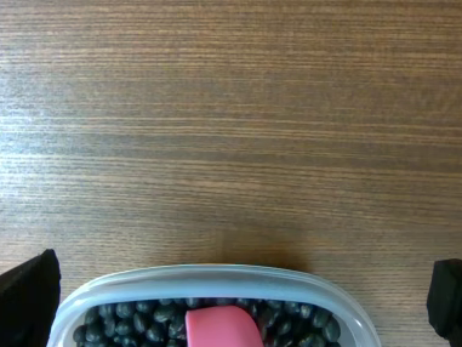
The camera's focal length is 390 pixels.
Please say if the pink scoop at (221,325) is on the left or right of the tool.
Left for the pink scoop at (221,325).
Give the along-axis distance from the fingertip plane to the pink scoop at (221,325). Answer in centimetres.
That'd be 6.0 cm.
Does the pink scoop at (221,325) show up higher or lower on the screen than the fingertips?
In the frame, the pink scoop at (221,325) appears lower than the fingertips.
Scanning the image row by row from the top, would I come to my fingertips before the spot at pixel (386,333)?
Yes.
